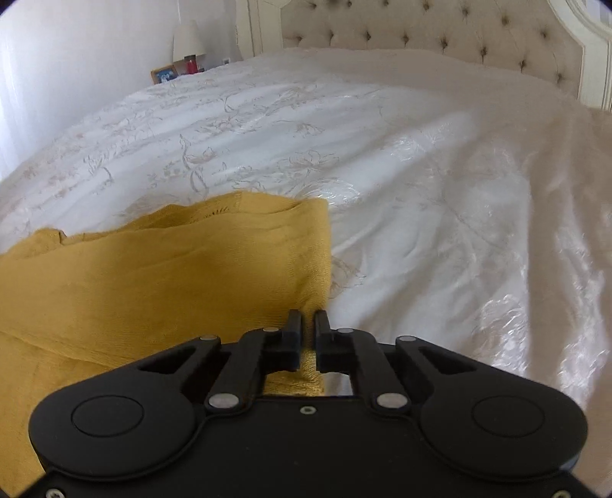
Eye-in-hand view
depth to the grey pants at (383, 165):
grey pants not visible
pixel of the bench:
can't see any bench
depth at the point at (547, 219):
7.9 in
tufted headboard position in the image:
(420, 34)
